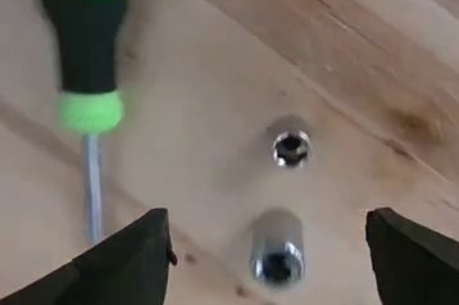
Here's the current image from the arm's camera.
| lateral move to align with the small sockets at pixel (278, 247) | 0.6 cm to the right. |
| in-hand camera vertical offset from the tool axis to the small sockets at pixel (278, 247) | 2.7 cm down. |
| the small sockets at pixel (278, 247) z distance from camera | 14.7 cm. |
